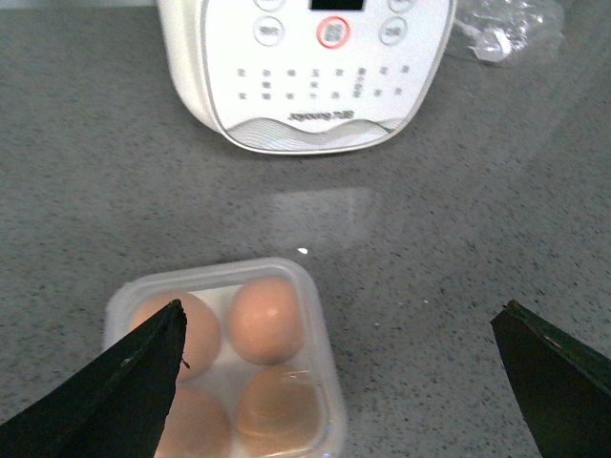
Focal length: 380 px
Depth of the spot at pixel (403, 198) from the viewer? Use a full sentence.
The z-distance from the camera to the spot at pixel (403, 198) is 31 centimetres.
Let me know the depth of the spot at pixel (600, 242). Use a full sentence.
The spot at pixel (600, 242) lies at roughly 30 centimetres from the camera.
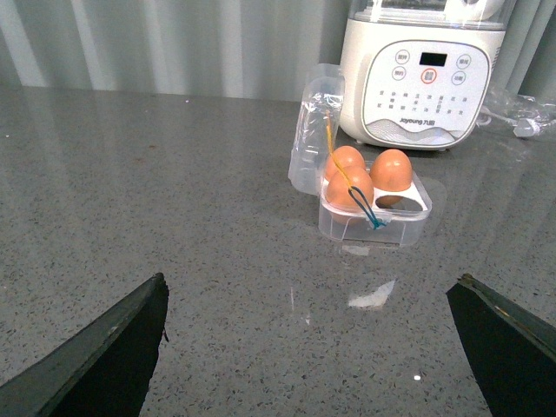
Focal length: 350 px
Depth of the white kitchen appliance at (421, 73) from the viewer? Use a full sentence.
The z-distance from the camera to the white kitchen appliance at (421, 73) is 43 centimetres.
Let me know the depth of the spot at pixel (27, 23). Use a full sentence.
The spot at pixel (27, 23) lies at roughly 68 centimetres from the camera.
